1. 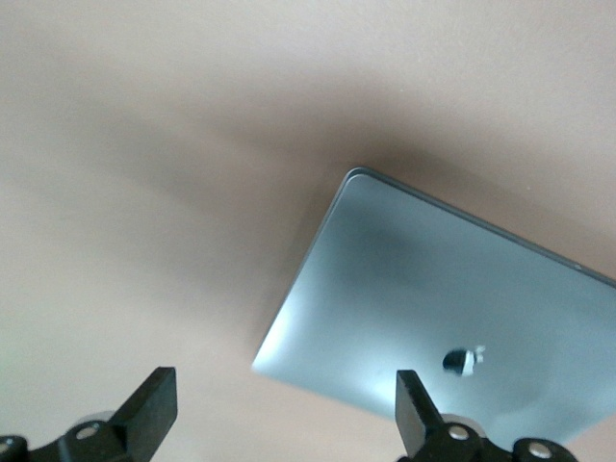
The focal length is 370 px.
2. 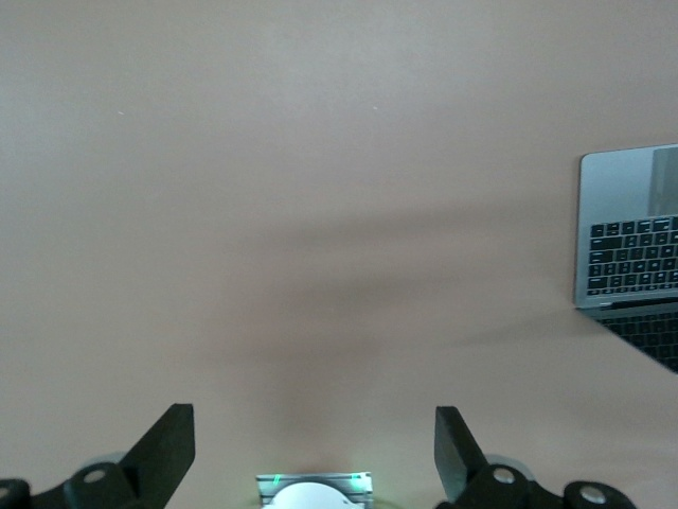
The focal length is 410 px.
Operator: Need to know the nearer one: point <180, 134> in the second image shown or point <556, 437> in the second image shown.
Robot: point <180, 134> in the second image shown
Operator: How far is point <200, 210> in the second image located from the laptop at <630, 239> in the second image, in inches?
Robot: 22.6 in
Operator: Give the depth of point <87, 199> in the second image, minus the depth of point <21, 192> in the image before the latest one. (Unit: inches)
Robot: 11.6 in
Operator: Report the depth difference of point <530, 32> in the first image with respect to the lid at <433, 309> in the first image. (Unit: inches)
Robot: -3.5 in
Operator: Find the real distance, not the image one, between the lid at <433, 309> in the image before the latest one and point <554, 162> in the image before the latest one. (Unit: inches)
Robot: 5.2 in
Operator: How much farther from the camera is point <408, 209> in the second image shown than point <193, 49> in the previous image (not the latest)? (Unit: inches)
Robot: 12.9 in
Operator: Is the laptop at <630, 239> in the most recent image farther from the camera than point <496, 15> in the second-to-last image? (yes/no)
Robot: yes
